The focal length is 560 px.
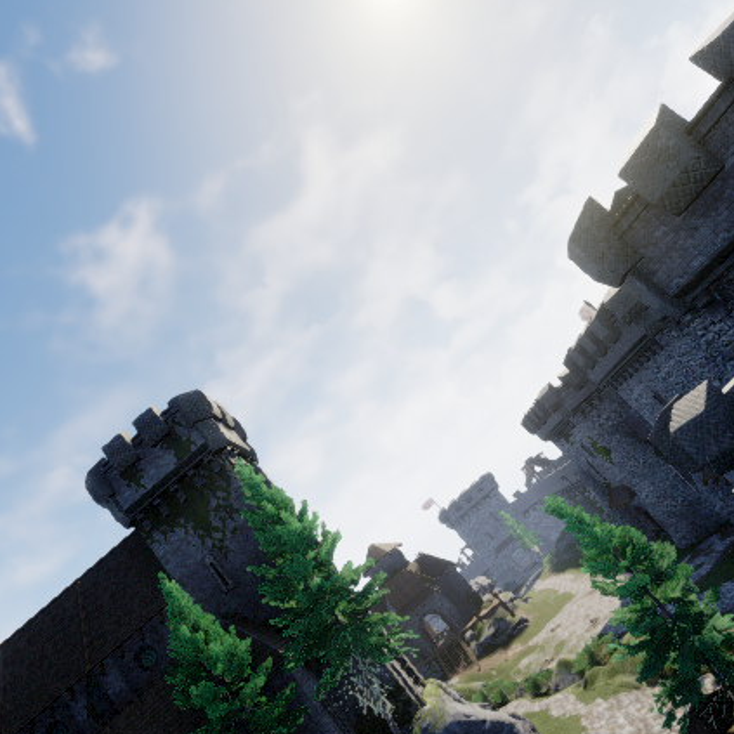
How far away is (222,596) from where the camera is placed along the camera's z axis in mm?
26670

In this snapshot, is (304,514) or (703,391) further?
(304,514)

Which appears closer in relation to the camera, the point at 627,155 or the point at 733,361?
the point at 627,155

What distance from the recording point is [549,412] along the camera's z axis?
53.1 metres

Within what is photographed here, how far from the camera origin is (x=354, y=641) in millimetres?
19652

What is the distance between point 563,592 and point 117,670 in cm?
5024

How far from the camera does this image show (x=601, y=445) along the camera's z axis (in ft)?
164

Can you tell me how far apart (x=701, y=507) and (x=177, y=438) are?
4176cm

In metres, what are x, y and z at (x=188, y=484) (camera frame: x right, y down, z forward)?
(-9.71, 6.47, 28.80)

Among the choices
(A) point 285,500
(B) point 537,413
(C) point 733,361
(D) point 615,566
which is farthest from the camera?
(B) point 537,413

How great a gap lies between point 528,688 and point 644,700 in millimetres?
11467

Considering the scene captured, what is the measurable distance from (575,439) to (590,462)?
3.00 m

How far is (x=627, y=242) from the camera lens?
1620 cm

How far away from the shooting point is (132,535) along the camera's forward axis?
31.1 meters

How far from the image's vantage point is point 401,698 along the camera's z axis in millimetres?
24296

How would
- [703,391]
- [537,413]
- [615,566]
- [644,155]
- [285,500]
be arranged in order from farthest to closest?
[537,413] → [285,500] → [615,566] → [703,391] → [644,155]

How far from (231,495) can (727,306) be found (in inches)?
889

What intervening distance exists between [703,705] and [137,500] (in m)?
26.7

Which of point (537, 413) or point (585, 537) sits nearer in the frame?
point (585, 537)

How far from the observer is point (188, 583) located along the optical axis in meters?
27.1

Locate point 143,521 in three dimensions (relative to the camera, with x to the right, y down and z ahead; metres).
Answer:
(-12.04, 8.34, 28.17)

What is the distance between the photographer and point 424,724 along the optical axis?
19.4 meters

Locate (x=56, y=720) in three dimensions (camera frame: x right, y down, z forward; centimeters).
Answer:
(-1596, 1816, 2538)
